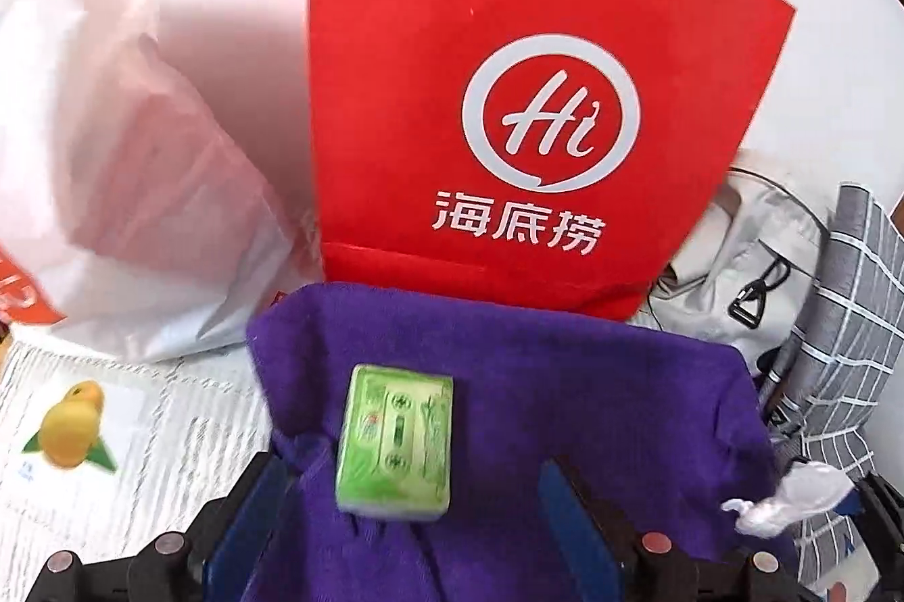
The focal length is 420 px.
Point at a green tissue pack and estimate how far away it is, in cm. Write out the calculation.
Pixel: (398, 413)
Opposite edges: (340, 438), (449, 449)
Size in pixels = √((449 - 340)² + (449 - 438)²) = 110 px
Real size ≈ 5.3 cm
Distance from the camera = focal length · real size / size in pixels = 420 · 5.3 / 110 = 20.2 cm
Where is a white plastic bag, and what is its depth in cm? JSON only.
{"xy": [109, 215], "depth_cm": 12.9}
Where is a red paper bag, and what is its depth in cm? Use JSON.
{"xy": [541, 71], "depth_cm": 14.3}
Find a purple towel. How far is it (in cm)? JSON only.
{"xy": [470, 599], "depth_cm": 18.6}
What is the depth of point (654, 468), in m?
0.23
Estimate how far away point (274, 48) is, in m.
0.22
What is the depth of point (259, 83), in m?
0.24
